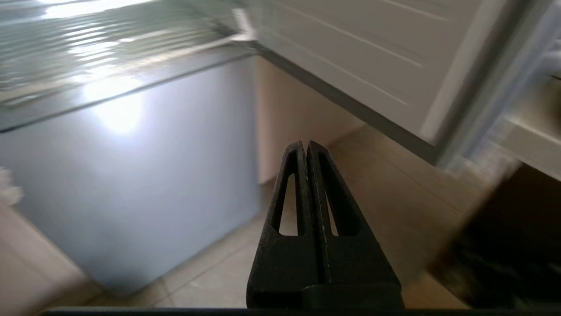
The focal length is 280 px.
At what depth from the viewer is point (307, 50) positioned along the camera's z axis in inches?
17.95

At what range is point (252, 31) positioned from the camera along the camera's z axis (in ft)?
1.806

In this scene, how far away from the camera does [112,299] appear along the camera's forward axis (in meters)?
0.979

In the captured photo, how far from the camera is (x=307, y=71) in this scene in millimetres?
479

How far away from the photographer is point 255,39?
55.6 cm
